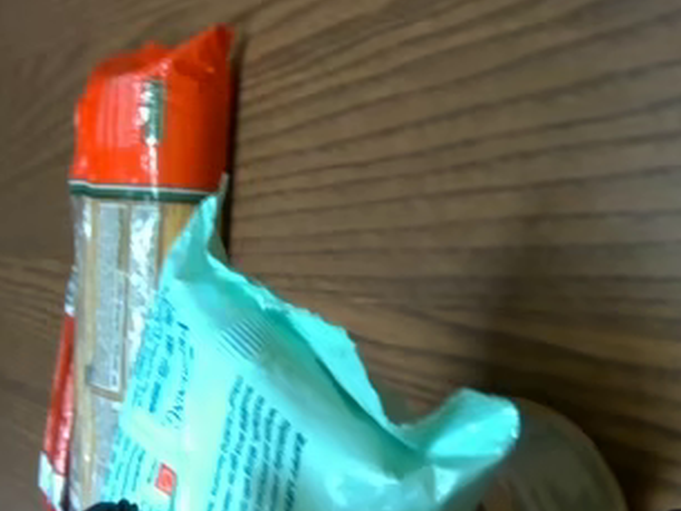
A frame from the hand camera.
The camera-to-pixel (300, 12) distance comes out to 26.9 centimeters.
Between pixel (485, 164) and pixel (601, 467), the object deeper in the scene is pixel (485, 164).
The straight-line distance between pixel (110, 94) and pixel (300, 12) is 8.2 centimeters.
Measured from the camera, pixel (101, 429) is 29.6 centimeters away.
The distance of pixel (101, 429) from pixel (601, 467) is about 20.4 centimeters.
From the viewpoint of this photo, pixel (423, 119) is 22.5 centimeters away.
